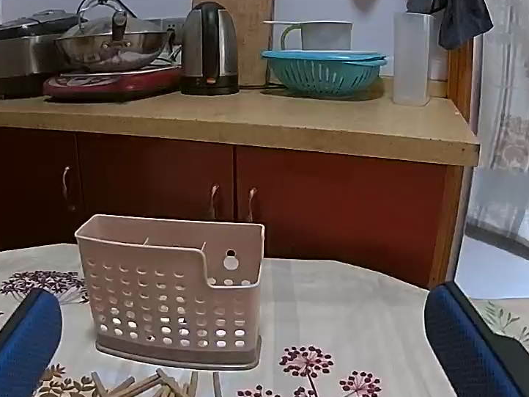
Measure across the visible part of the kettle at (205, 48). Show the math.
Physical span ≈ 13.3 cm
Edge pixels: (182, 48), (237, 48)
Span in the image = 237 - 182 = 55 px
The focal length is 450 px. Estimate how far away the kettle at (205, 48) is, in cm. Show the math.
Depth = focal length · physical span / span in the image = 450 · 13.3 / 55 = 108.8 cm
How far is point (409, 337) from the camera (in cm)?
47.4
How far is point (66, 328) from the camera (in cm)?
49.4
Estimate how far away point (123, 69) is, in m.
1.07
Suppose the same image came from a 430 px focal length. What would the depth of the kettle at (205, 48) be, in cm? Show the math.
Depth = focal length · physical span / span in the image = 430 · 13.3 / 55 = 104.0 cm
